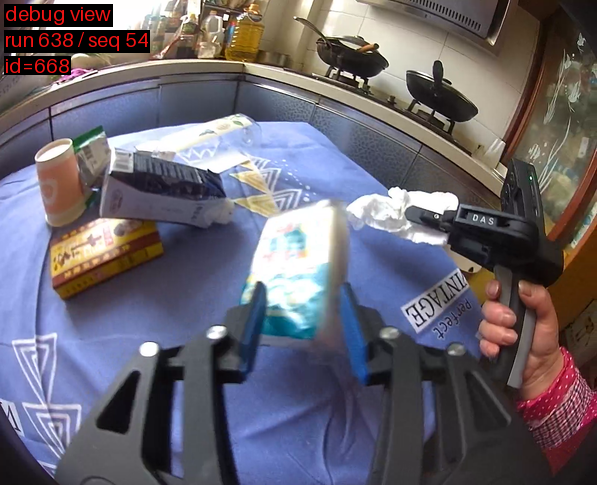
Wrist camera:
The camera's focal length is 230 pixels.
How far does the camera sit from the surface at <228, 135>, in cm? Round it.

~25 centimetres

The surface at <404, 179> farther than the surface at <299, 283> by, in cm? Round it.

~54 centimetres

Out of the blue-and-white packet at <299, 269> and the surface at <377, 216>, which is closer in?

the blue-and-white packet at <299, 269>

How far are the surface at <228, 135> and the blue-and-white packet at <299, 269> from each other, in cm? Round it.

~20 centimetres

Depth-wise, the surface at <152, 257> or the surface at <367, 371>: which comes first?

the surface at <367, 371>

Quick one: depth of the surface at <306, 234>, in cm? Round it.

~15 centimetres

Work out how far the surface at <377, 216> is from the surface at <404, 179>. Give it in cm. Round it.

~50 centimetres

